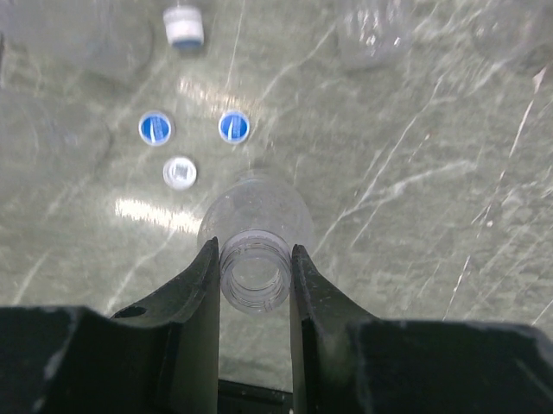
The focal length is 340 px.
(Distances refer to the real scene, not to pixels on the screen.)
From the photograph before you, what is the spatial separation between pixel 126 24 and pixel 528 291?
1.715 ft

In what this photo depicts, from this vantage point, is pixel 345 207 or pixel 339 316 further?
pixel 345 207

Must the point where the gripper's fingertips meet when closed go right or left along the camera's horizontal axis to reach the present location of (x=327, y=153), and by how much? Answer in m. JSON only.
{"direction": "right", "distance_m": 0.059}

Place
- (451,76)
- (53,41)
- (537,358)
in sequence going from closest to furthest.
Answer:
(537,358), (53,41), (451,76)

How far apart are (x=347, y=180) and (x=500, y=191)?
178mm

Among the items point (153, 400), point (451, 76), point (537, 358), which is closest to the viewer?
point (537, 358)

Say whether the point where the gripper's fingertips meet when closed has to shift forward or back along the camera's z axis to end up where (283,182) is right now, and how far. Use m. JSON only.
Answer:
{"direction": "forward", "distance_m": 0.194}

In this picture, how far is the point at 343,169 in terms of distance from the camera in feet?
1.143

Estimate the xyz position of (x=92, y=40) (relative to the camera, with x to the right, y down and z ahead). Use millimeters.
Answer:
(-163, -151, 299)

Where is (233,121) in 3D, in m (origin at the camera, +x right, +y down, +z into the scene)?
(-0.039, -0.082, 0.314)

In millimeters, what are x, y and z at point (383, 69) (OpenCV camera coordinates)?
(107, -139, 333)

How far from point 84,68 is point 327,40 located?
0.226 metres

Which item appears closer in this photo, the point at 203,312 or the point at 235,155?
the point at 203,312

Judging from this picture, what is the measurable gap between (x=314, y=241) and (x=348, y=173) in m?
0.080

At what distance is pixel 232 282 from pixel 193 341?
0.203 ft

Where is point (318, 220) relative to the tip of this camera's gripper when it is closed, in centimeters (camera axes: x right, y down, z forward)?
(5.1, -0.6, 20.7)

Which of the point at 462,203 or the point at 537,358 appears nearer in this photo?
the point at 537,358

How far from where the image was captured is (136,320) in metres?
0.066

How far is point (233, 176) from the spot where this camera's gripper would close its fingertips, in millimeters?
198

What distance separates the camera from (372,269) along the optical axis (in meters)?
0.374

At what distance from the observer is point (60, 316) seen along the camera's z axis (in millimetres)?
34

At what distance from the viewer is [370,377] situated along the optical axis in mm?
33

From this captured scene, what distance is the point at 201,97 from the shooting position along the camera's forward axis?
319 mm

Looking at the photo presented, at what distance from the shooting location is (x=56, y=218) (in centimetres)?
32.6

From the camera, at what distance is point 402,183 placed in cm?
35.9

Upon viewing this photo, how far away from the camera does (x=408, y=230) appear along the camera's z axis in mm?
370

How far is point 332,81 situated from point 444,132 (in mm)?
132
